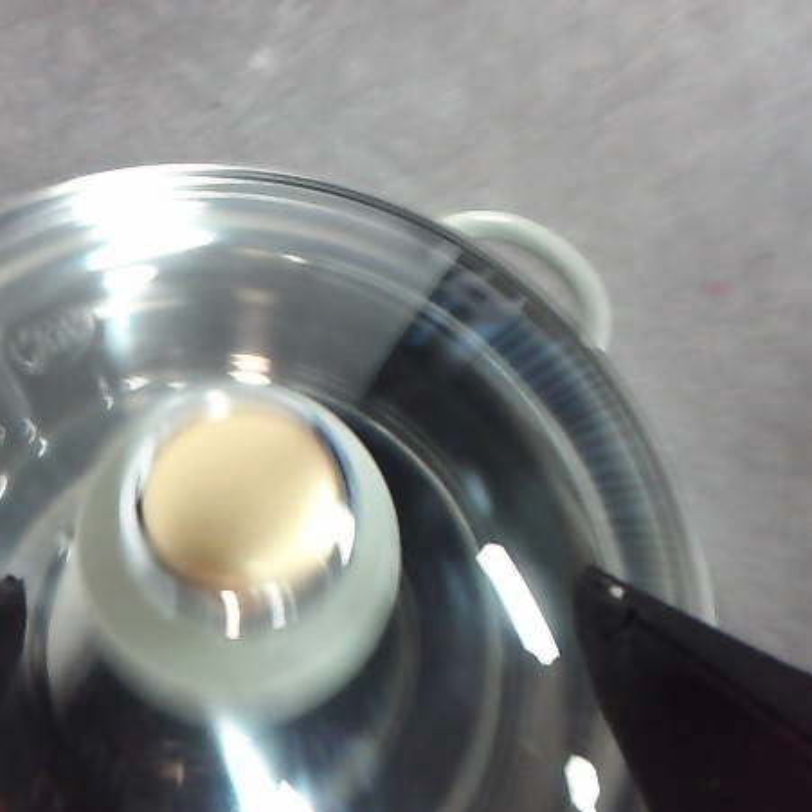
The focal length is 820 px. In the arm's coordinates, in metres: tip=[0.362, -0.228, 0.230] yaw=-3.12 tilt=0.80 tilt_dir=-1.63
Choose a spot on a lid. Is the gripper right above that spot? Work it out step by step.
Lid: pixel (200, 523)
Going straight down, the gripper lands at: (286, 648)
Error right in the picture ≈ -0.018 m
Error up in the picture ≈ 0.020 m
Picture right, in the arm's axes = (cos(yaw), sin(yaw)) = (cos(-3.12), sin(-3.12)) = (-1.000, -0.022)
Picture up, in the arm's axes = (-sin(yaw), cos(yaw)) = (0.022, -1.000)
Move = error right · picture right + error up · picture up = -0.018 · (-1.000, -0.022) + 0.020 · (0.022, -1.000) = (0.018, -0.020) m
Target = tip + move = (0.362, -0.228) + (0.018, -0.020) = (0.380, -0.248) m
Length of the move = √(0.018² + (-0.020)²) = 0.027 m
Lined up (within 0.02 m)? 0.027 ≥ 0.02, so no
